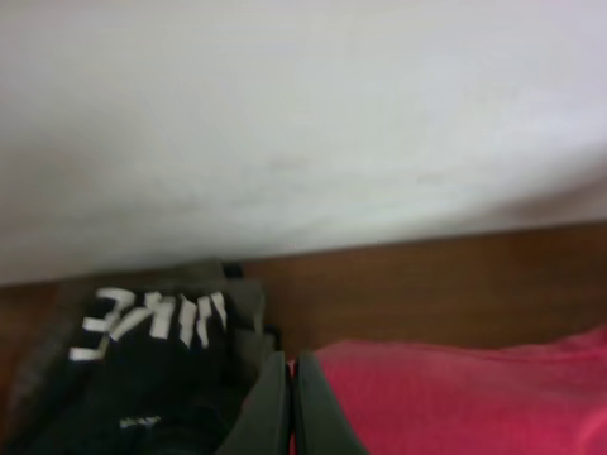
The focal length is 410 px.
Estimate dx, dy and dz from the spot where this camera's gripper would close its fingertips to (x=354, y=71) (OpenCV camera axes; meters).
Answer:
(0.045, -0.163, 0.246)

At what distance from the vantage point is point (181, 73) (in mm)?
335

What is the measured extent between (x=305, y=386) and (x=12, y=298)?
65.2 centimetres

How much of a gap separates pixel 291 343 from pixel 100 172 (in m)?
0.283

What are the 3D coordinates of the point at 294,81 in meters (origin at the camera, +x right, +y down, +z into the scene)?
(-0.008, -0.123, 0.346)

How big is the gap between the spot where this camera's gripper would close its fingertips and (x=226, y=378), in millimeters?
324

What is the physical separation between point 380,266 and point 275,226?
145 millimetres

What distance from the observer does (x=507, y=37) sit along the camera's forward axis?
12.77 inches

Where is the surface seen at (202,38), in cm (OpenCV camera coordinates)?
(-7.7, -14.4, 31.1)

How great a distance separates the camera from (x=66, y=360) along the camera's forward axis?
0.419 metres

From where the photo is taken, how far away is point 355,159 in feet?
1.387

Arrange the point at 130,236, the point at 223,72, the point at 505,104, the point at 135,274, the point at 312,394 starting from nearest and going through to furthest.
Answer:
the point at 312,394
the point at 223,72
the point at 505,104
the point at 130,236
the point at 135,274

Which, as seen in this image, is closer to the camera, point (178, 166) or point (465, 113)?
point (465, 113)

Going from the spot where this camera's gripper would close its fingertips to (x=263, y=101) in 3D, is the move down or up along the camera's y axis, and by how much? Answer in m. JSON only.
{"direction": "up", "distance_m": 0.144}

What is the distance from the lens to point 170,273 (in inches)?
21.52

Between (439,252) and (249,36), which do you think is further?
(439,252)

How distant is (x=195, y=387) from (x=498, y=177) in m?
0.385

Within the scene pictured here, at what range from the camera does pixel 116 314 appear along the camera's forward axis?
433 mm

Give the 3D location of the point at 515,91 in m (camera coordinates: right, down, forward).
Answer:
(0.188, -0.121, 0.365)

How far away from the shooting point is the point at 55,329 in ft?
1.489

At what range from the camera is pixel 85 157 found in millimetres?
400

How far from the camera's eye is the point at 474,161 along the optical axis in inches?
17.03

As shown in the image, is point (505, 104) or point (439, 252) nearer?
point (505, 104)

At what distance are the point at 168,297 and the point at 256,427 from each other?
0.412 m

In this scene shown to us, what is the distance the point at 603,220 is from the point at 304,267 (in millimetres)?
391

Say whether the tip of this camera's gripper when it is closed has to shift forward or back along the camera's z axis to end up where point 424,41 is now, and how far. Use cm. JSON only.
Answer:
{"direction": "forward", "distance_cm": 22.8}

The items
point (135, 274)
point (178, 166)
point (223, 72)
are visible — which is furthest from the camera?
point (135, 274)
